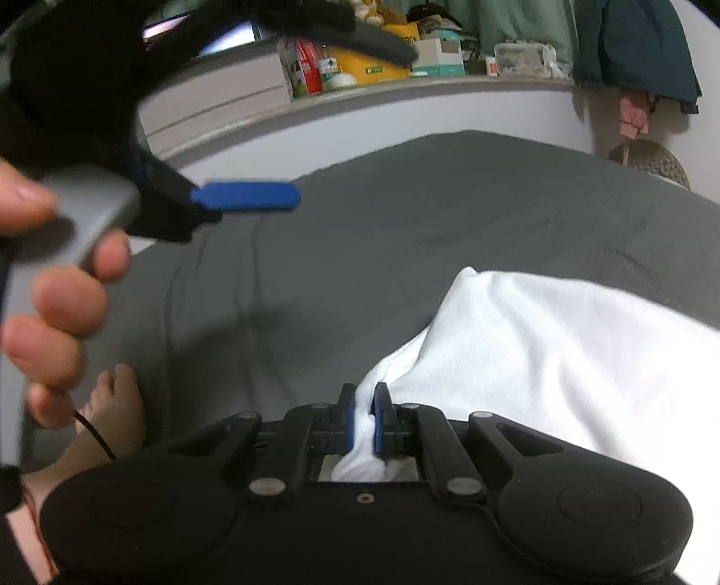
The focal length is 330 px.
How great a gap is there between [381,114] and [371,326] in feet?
2.055

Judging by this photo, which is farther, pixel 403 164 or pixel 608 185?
pixel 403 164

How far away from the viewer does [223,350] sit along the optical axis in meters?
0.251

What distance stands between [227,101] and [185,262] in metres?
0.334

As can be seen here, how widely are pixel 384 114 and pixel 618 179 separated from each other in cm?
51.8

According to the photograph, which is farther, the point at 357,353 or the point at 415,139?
the point at 415,139

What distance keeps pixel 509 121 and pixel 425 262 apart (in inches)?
35.87

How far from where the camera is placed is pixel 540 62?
0.878 meters

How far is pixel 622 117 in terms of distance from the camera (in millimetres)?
854

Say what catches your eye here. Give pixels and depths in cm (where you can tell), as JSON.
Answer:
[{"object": "white garment", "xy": [563, 342]}, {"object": "grey bed sheet", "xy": [405, 225], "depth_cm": 36.5}]

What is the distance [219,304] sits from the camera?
302 millimetres

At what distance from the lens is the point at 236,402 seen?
210mm

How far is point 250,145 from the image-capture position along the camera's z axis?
565 millimetres

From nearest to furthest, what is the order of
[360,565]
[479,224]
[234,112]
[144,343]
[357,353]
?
[360,565] < [357,353] < [144,343] < [479,224] < [234,112]

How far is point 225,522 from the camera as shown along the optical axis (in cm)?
4.7

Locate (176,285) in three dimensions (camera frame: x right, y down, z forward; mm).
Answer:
(-224, -33, 351)

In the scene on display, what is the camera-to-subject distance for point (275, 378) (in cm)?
22.2

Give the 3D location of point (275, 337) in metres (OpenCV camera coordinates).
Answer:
(-0.070, 0.019, 0.254)
